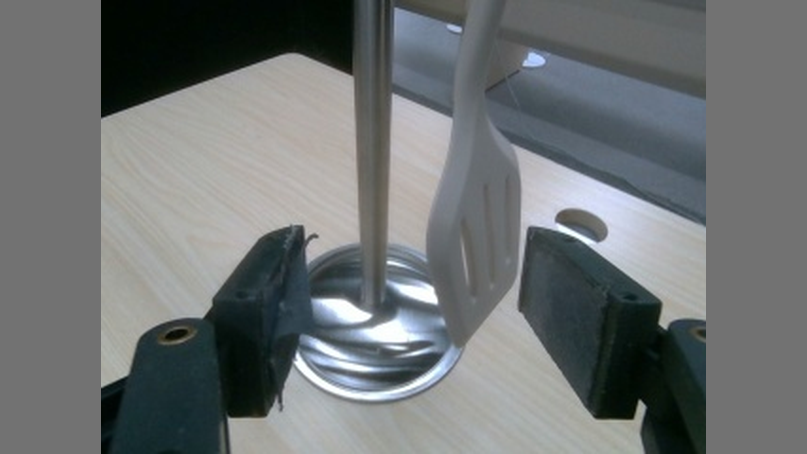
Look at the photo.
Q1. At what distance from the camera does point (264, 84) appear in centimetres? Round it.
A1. 61 cm

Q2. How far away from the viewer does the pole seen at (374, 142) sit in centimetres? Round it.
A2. 22 cm

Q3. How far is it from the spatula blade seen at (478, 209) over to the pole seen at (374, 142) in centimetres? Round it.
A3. 7 cm

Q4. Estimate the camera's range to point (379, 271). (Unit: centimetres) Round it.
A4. 30 cm

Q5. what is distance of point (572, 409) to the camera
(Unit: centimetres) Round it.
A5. 29 cm

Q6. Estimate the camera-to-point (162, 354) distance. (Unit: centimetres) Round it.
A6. 6 cm

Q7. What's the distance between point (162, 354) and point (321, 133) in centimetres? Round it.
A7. 49 cm

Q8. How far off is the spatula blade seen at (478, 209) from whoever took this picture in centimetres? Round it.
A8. 18 cm

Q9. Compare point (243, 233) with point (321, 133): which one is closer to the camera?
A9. Point (243, 233)

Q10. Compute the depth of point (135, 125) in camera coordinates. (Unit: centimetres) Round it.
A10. 51 cm

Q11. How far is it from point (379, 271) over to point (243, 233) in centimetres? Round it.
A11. 16 cm

